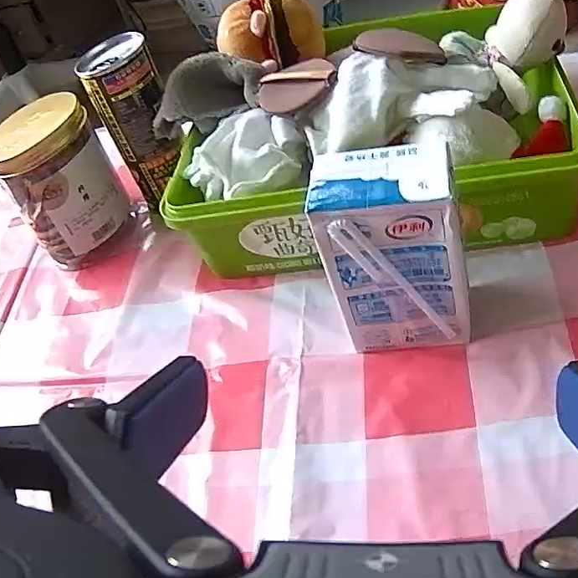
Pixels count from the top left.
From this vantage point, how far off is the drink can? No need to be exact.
~39cm.

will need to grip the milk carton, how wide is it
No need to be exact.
~6cm.

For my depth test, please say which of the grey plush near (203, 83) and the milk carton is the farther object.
The grey plush.

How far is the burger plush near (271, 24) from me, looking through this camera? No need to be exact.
~41cm.

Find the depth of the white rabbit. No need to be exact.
~36cm.

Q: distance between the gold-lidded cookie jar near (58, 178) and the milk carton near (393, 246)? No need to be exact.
~25cm.

